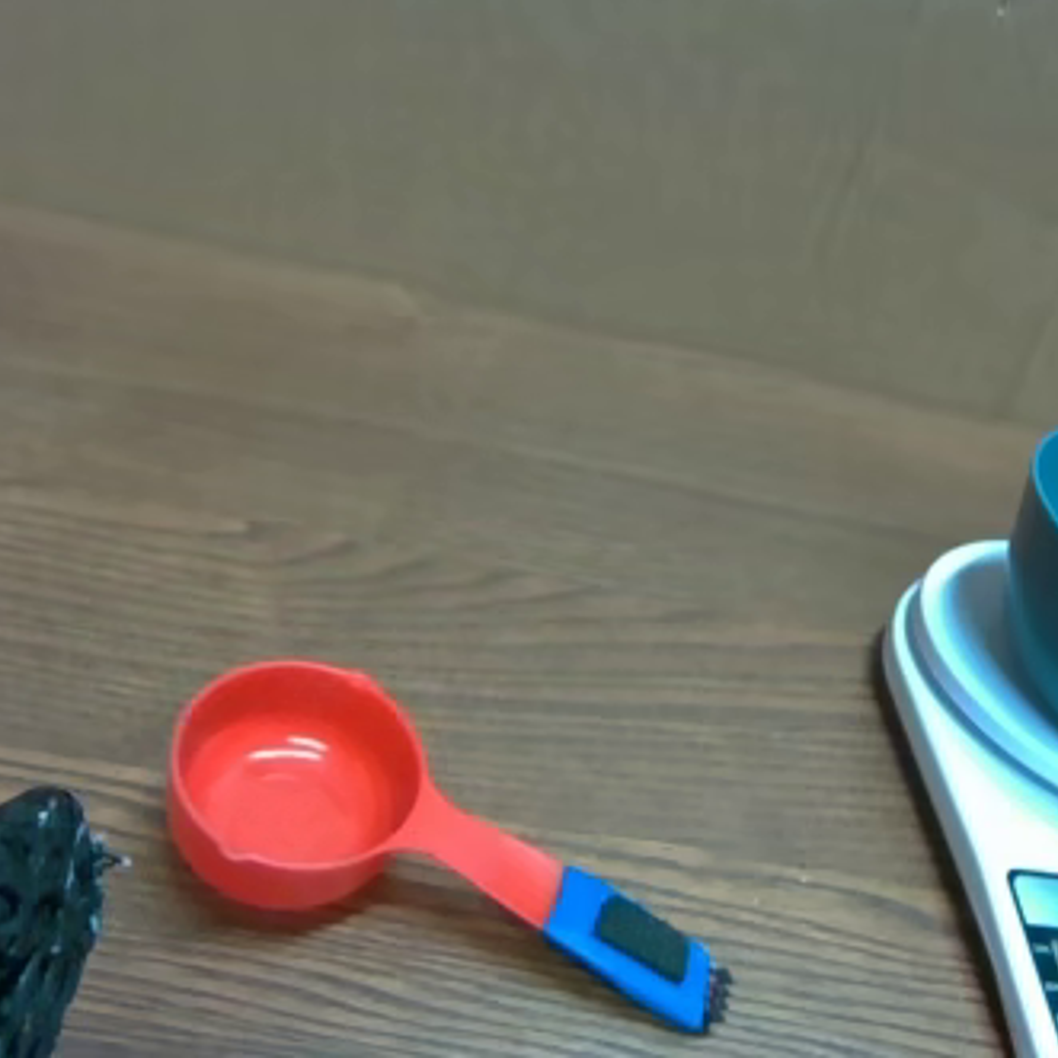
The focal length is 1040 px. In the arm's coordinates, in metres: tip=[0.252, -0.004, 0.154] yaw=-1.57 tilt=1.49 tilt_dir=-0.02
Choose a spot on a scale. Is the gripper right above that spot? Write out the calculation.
Scale: at (954, 660)
Spot straight below the gripper: below the picture
Error right in the picture ≈ 0.154 m
Error up in the picture ≈ 0.209 m
Picture right, in the arm's axes = (cos(yaw), sin(yaw)) = (cos(-1.57), sin(-1.57)) = (0.001, -1.000)
Picture up, in the arm's axes = (-sin(yaw), cos(yaw)) = (1.000, 0.001)
Move = error right × picture right + error up × picture up = 0.154 × (0.001, -1.000) + 0.209 × (1.000, 0.001) = (0.209, -0.154) m
New position = tip + move = (0.252, -0.004) + (0.209, -0.154) = (0.461, -0.158) m
Length of the move = √(0.209² + (-0.154)²) = 0.260 m
Lined up (within 0.02 m)? 0.260 ≥ 0.02, so no
